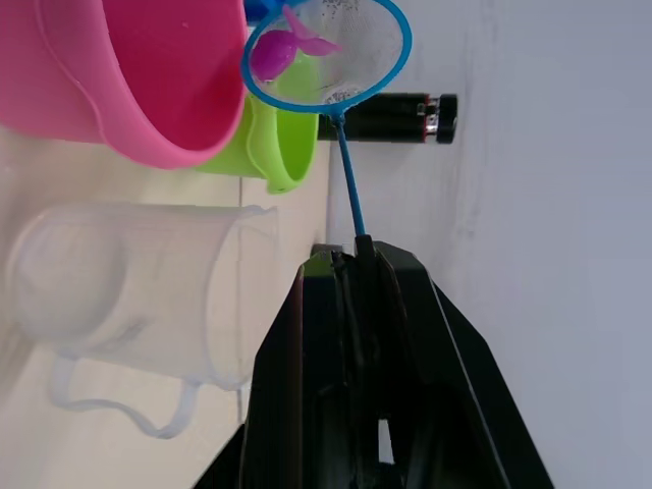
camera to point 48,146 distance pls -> 19.9 cm
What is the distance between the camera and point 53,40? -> 12.0 cm
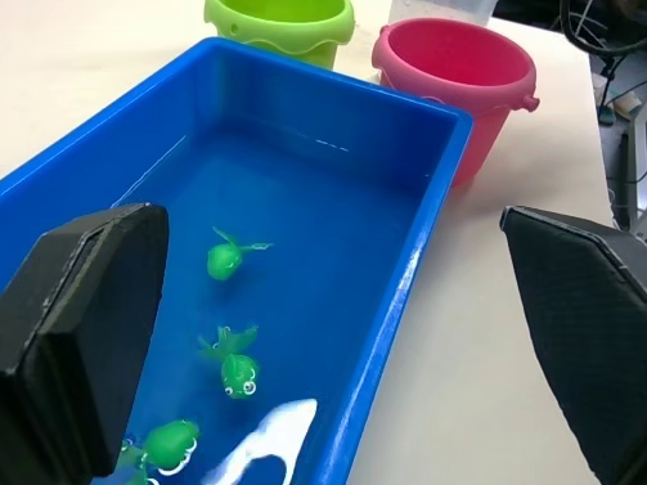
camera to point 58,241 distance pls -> 6.7 cm
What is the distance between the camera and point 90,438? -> 6.4 cm
